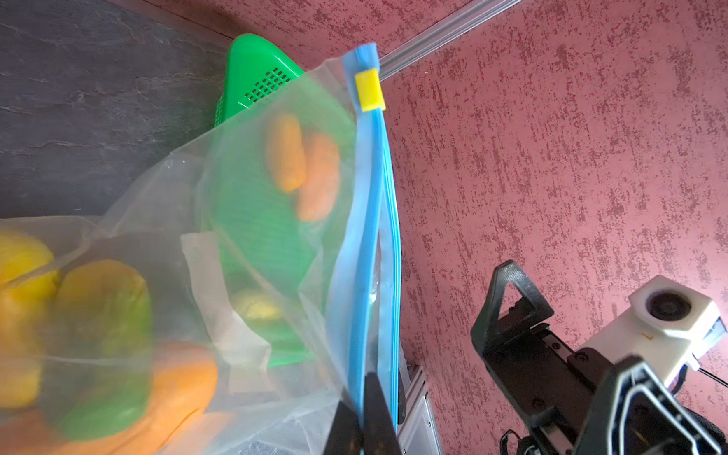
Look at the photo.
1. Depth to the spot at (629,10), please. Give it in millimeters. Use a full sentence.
The spot at (629,10) sits 469 millimeters from the camera.
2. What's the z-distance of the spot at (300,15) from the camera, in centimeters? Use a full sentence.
The camera sees the spot at (300,15) at a depth of 44.1 centimeters.
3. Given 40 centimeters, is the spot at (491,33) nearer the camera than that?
No.
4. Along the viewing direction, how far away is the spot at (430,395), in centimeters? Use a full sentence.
The depth of the spot at (430,395) is 77.0 centimeters.
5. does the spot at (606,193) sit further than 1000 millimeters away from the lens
No.
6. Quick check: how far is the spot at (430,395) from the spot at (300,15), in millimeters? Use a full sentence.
A straight line from the spot at (430,395) to the spot at (300,15) would be 870 millimeters long.
